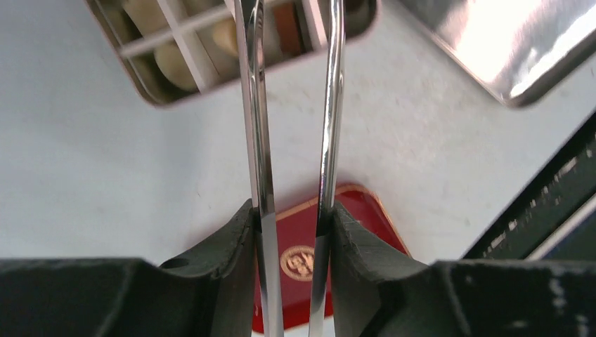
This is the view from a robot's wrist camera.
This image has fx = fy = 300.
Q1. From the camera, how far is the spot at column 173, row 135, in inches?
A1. approx. 11.8 inches

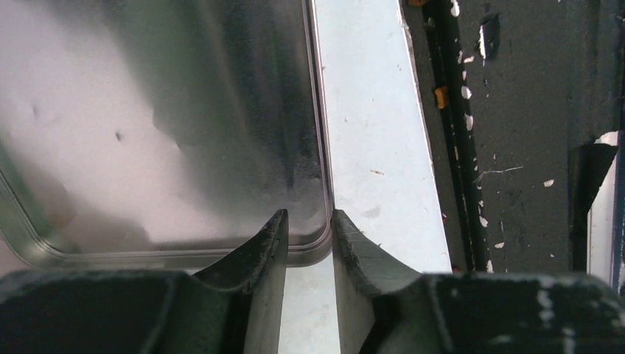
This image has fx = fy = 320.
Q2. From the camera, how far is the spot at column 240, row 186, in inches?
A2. approx. 6.4 inches

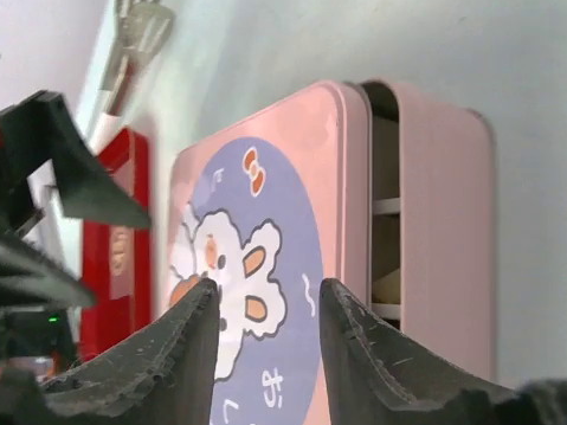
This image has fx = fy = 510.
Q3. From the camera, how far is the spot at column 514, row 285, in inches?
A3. approx. 8.1 inches

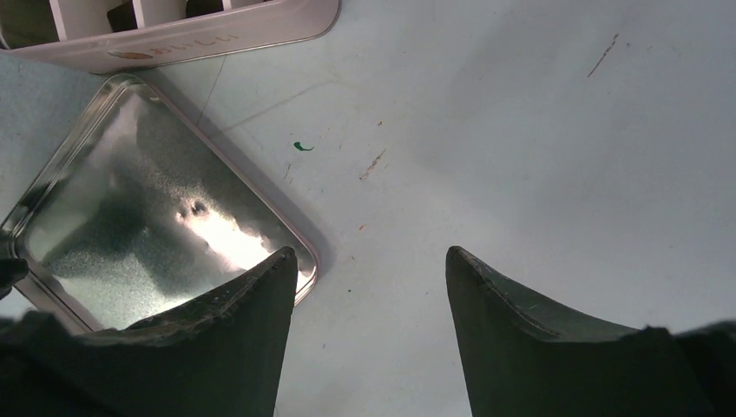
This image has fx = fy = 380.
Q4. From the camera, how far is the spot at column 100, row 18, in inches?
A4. approx. 8.2 inches

